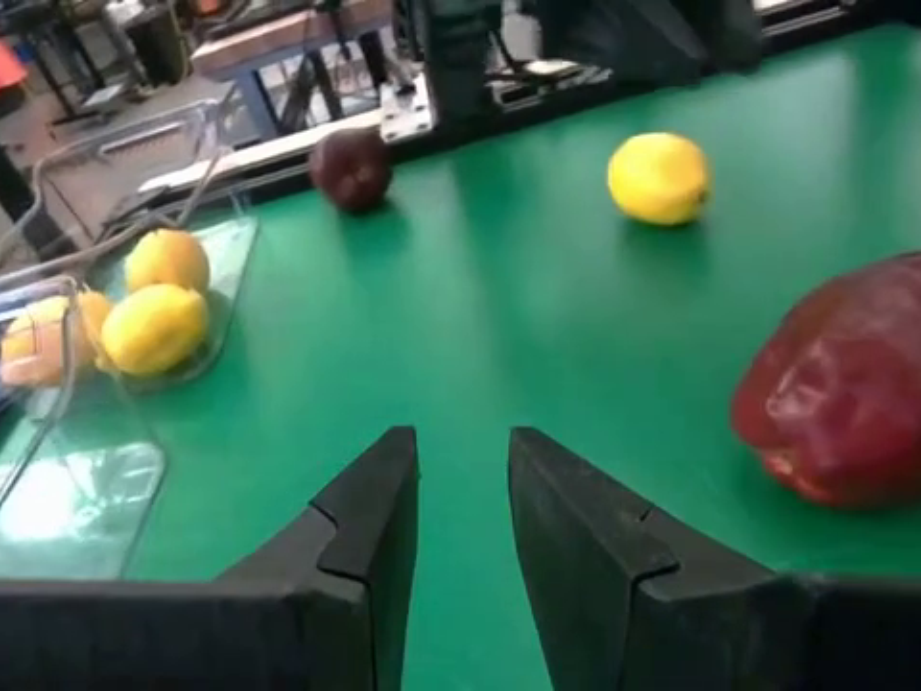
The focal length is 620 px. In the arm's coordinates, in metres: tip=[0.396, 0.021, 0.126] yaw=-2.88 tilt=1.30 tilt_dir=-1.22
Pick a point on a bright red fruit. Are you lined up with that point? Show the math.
Bright red fruit: at (879, 390)
Going straight down, the gripper lands: below the picture
Offset right in the picture: about 0.112 m
Offset up in the picture: about 0.063 m
Picture right, in the arm's axes = (cos(yaw), sin(yaw)) = (cos(-2.88), sin(-2.88)) = (-0.966, -0.259)
Picture up, in the arm's axes = (-sin(yaw), cos(yaw)) = (0.259, -0.966)
Move = offset right * picture right + offset up * picture up = 0.112 * (-0.966, -0.259) + 0.063 * (0.259, -0.966) = (-0.092, -0.090) m
Target = tip + move = (0.396, 0.021) + (-0.092, -0.090) = (0.304, -0.069) m
Length of the move = sqrt((-0.092)^2 + (-0.090)^2) = 0.129 m
Lined up (within 0.02 m)? 0.129 >= 0.02, so no
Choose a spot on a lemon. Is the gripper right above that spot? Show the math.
Lemon: at (659, 164)
Going straight down, the gripper lands: below the picture
Offset right in the picture: about 0.114 m
Offset up in the picture: about 0.278 m
Picture right, in the arm's axes = (cos(yaw), sin(yaw)) = (cos(-2.88), sin(-2.88)) = (-0.966, -0.259)
Picture up, in the arm's axes = (-sin(yaw), cos(yaw)) = (0.259, -0.966)
Move = offset right * picture right + offset up * picture up = 0.114 * (-0.966, -0.259) + 0.278 * (0.259, -0.966) = (-0.038, -0.298) m
Target = tip + move = (0.396, 0.021) + (-0.038, -0.298) = (0.358, -0.277) m
Length of the move = sqrt((-0.038)^2 + (-0.298)^2) = 0.300 m
Lined up (within 0.02 m)? 0.300 >= 0.02, so no
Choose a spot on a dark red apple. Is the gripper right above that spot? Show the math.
Dark red apple: at (352, 156)
Going straight down, the gripper lands: below the picture
Offset right in the picture: about -0.080 m
Offset up in the picture: about 0.401 m
Picture right, in the arm's axes = (cos(yaw), sin(yaw)) = (cos(-2.88), sin(-2.88)) = (-0.966, -0.259)
Picture up, in the arm's axes = (-sin(yaw), cos(yaw)) = (0.259, -0.966)
Move = offset right * picture right + offset up * picture up = -0.080 * (-0.966, -0.259) + 0.401 * (0.259, -0.966) = (0.181, -0.367) m
Target = tip + move = (0.396, 0.021) + (0.181, -0.367) = (0.577, -0.346) m
Length of the move = sqrt(0.181^2 + (-0.367)^2) = 0.409 m
Lined up (within 0.02 m)? 0.409 >= 0.02, so no
